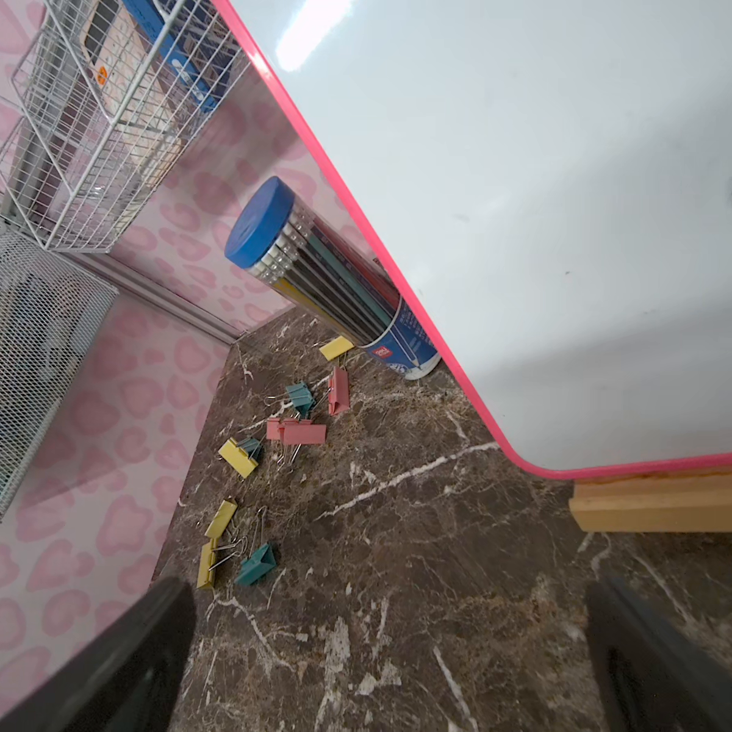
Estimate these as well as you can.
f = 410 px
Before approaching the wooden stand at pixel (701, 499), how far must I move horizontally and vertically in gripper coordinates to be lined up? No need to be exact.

Right: 13 cm, then down: 3 cm.

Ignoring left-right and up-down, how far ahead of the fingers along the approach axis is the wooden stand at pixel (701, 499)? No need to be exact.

7 cm.

